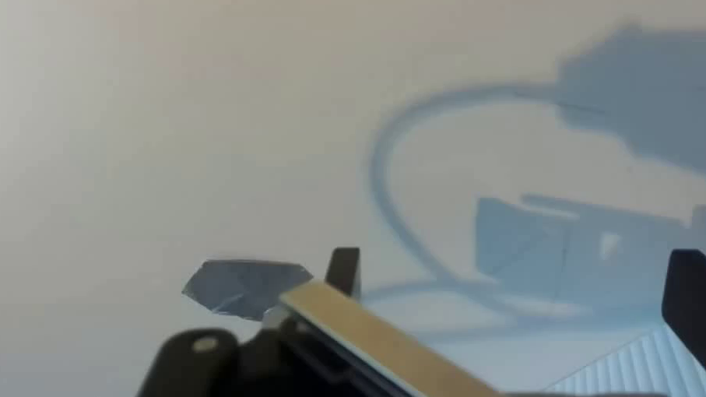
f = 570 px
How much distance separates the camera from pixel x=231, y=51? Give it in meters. 0.261 m
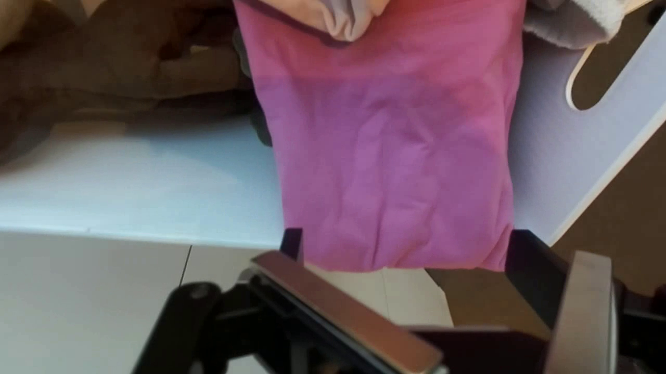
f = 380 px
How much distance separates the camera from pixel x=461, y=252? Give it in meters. 0.244 m
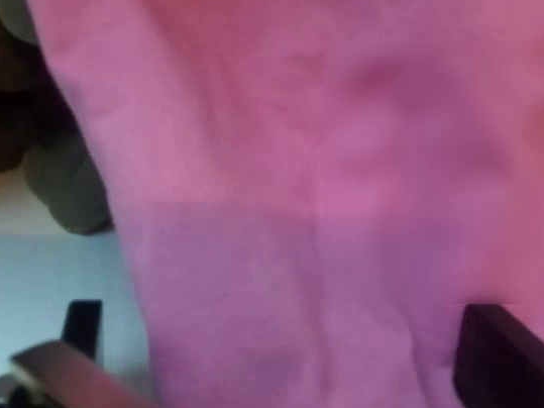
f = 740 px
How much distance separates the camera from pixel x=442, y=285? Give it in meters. 0.164 m
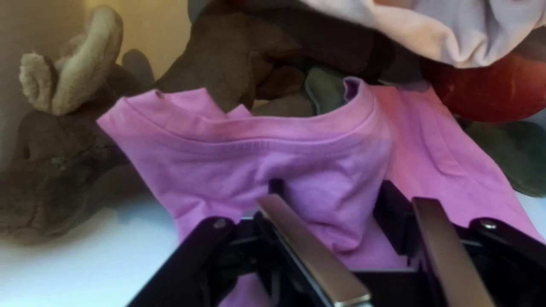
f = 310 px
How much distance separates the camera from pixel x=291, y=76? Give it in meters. 0.202 m
